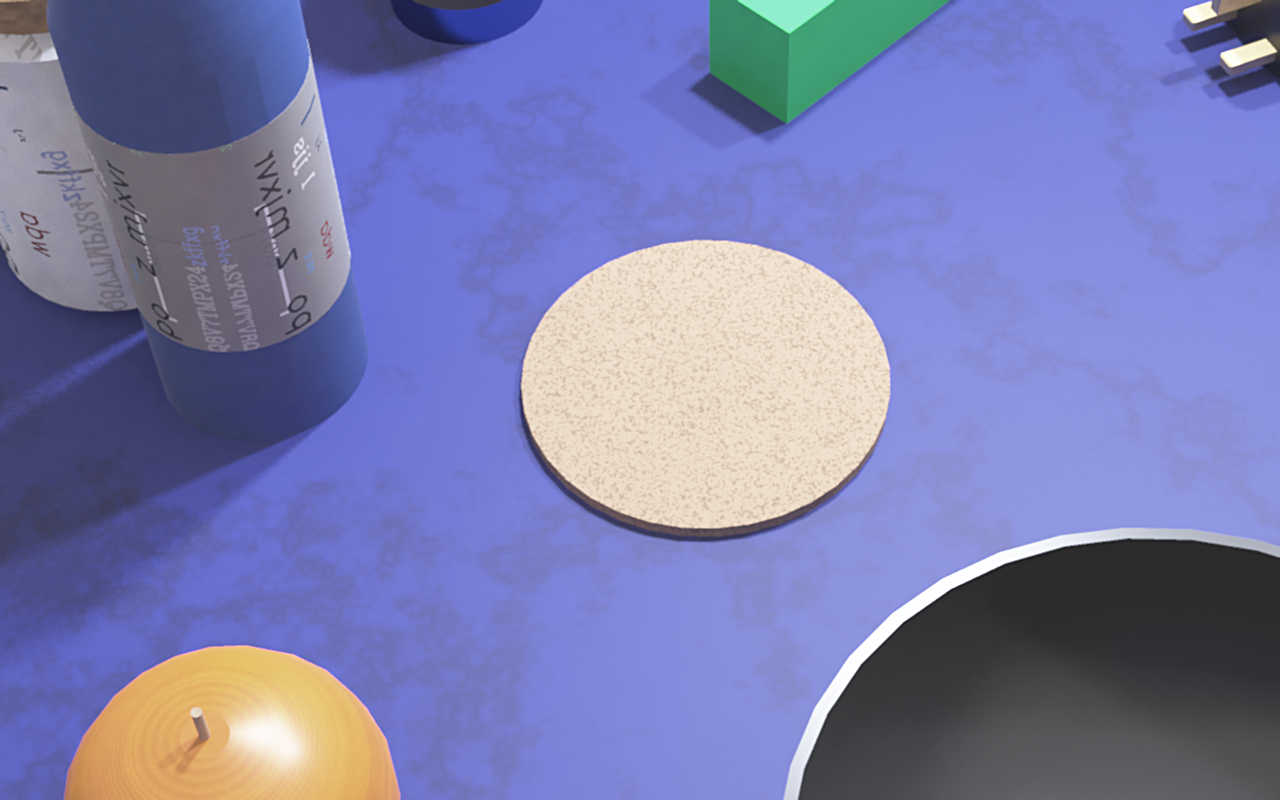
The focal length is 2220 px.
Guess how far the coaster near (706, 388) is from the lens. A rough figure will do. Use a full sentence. Along the camera's viewing axis, the coaster near (706, 388) is 25 in out.
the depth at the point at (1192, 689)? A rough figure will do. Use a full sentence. From the viewpoint of this photo, the point at (1192, 689) is 21 in away.
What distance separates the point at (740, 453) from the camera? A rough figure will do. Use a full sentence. The photo places the point at (740, 453) at a depth of 24 in.
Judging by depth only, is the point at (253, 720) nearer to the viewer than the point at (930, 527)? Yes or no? Yes
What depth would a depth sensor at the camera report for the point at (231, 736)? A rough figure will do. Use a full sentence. Looking through the camera, the point at (231, 736) is about 19 in away.
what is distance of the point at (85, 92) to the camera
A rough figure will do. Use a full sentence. The depth of the point at (85, 92) is 21 in.
